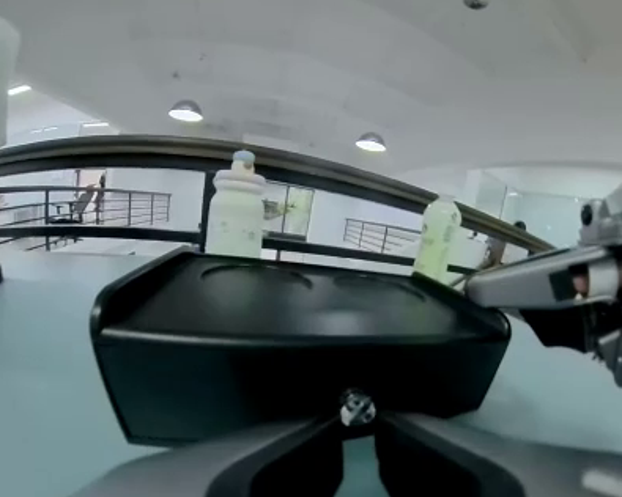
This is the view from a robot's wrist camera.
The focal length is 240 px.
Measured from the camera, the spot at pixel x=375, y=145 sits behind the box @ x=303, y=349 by 13 ft.
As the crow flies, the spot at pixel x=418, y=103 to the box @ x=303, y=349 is 16 ft.
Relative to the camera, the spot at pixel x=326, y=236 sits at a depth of 19 ft.
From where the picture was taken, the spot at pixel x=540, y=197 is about 11 ft away.
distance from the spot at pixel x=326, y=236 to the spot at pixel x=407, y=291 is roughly 18 ft
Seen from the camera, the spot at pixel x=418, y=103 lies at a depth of 12 ft.
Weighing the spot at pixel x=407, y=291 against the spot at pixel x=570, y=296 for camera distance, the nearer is the spot at pixel x=570, y=296.
